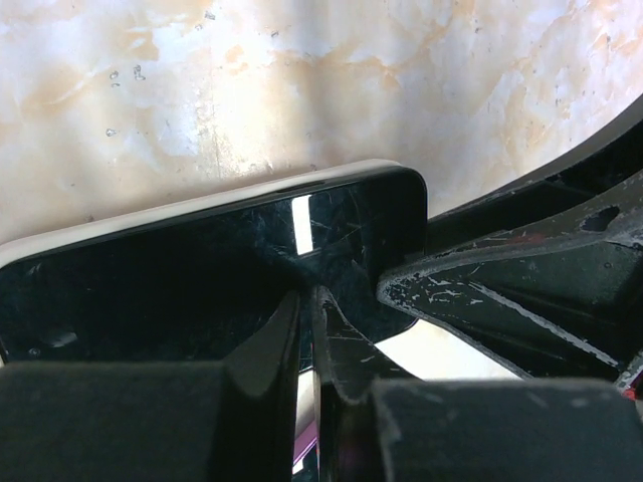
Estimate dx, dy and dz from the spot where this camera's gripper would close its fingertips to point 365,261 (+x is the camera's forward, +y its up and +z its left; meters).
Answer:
(0.016, 0.012, -0.022)

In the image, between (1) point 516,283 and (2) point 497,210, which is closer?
(1) point 516,283

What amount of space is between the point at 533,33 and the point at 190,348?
8.30 inches

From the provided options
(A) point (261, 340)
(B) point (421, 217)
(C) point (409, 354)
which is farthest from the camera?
(C) point (409, 354)

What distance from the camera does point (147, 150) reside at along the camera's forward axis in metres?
0.13

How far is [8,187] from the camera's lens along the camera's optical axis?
11.4 cm

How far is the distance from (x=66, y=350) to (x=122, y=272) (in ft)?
0.09

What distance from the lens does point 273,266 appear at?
148 millimetres

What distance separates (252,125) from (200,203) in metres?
0.03

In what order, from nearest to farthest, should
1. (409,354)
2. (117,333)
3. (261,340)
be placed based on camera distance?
(261,340)
(117,333)
(409,354)

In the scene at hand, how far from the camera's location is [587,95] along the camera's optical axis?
24.7 cm

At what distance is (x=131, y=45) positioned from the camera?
4.77 inches

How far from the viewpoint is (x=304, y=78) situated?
0.15 m

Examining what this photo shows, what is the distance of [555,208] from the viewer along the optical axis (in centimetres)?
15.2

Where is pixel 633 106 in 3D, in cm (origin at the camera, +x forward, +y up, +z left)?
(14.1, 4.3, -10.0)

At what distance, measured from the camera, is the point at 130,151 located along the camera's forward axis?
12.8 cm

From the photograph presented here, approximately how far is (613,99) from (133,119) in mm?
271

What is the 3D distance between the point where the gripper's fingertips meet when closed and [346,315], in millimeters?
26

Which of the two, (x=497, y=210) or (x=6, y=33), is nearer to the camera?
(x=6, y=33)

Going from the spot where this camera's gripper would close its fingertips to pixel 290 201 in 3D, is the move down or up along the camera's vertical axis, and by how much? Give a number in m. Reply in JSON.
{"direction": "up", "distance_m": 0.032}

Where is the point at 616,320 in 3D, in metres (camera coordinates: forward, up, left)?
(0.129, -0.023, -0.087)

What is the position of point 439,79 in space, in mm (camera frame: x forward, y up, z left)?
(186, 69, -50)

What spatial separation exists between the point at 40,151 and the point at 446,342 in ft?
0.66

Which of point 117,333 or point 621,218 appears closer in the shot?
point 621,218

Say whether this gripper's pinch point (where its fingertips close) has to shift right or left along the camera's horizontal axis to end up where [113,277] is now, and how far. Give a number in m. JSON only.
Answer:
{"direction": "left", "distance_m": 0.055}

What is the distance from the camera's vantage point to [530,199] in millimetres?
155

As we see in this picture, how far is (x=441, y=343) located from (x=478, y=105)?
0.394 feet
